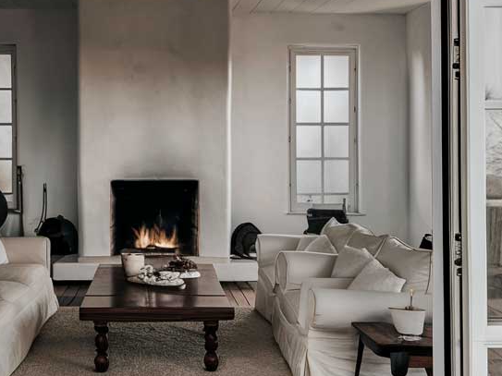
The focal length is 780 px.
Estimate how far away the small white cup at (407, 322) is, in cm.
368.6
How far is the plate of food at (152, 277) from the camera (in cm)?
517.2
